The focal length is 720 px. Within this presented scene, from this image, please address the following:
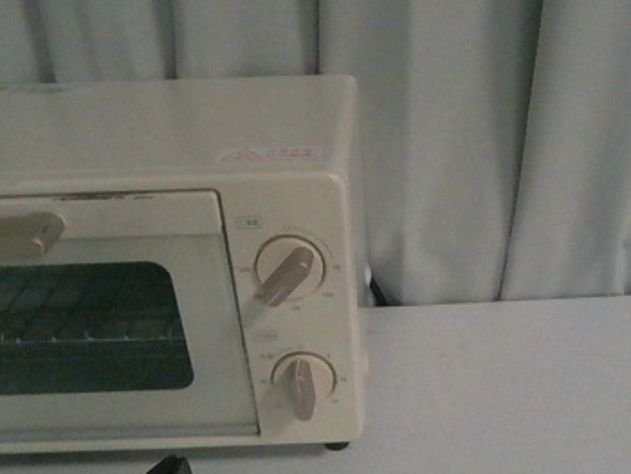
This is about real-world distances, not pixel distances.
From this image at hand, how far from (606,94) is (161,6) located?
1.052 ft

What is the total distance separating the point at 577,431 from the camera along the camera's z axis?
1.487 ft

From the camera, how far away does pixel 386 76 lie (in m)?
0.520

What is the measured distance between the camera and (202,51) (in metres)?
0.535

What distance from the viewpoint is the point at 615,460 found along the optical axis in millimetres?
426

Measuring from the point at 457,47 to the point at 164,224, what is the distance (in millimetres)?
250

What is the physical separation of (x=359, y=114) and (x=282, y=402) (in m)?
0.218

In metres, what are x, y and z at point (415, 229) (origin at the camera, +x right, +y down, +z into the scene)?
(0.081, -0.005, 0.574)

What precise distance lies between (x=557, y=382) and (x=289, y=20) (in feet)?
1.065

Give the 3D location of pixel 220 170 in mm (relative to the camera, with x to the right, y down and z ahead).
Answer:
(-46, -33, 372)

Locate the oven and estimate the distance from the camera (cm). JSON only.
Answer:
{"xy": [89, 265], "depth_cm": 40.1}

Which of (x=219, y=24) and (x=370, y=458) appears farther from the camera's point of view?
(x=219, y=24)

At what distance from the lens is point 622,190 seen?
53.4cm

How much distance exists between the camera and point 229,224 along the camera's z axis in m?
0.378

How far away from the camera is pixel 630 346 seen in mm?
538

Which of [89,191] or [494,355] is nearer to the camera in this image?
[89,191]

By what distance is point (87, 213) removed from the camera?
14.84 inches

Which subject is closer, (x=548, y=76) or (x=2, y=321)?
(x=2, y=321)
